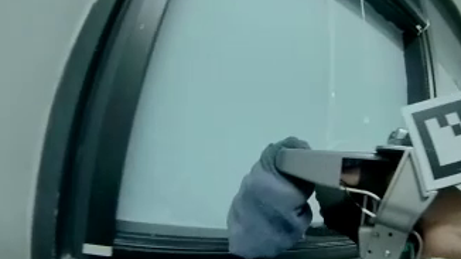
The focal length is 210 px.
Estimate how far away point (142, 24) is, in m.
0.24
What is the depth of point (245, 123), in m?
0.39
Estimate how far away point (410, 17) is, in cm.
55.8
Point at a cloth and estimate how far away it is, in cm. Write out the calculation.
Pixel: (267, 203)
Edge pixels: (234, 198), (308, 198)
Apparent size = 308 - 234 = 74 px
Actual size ≈ 7.8 cm
Distance from the camera = focal length * actual size / apparent size = 210 * 7.8 / 74 = 22.1 cm
